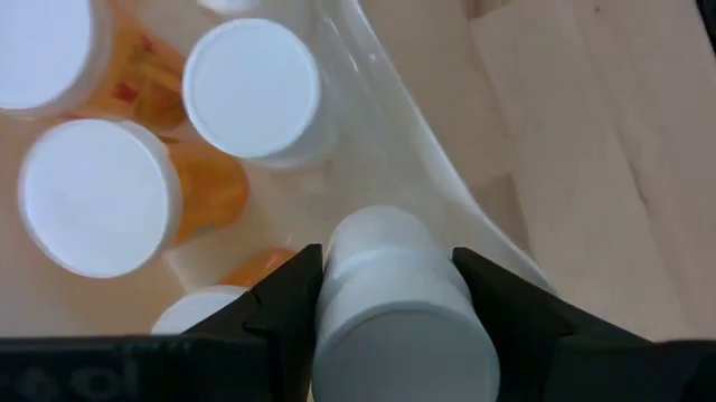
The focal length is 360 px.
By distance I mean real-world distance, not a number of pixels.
Determine the distance from the spot at pixel column 618, row 298 to the spot at pixel column 68, row 63. Reply in plain English. Answer: Estimated: 0.242m.
Which is nearer to us in this shot, the spot at pixel column 642, row 145 or the spot at pixel column 186, row 146? Reply in plain English. Answer: The spot at pixel column 186, row 146 is closer to the camera.
distance from the spot at pixel column 331, row 373 to the spot at pixel column 350, row 128? Reply in plain English. Answer: Around 0.125m, point to point.
Pick the nearer of the spot at pixel column 331, row 373 and the spot at pixel column 350, row 128. Reply in plain English. Answer: The closer one is the spot at pixel column 331, row 373.
does the spot at pixel column 111, row 59 exceed 0.061m in distance from the camera
(yes/no) Answer: yes
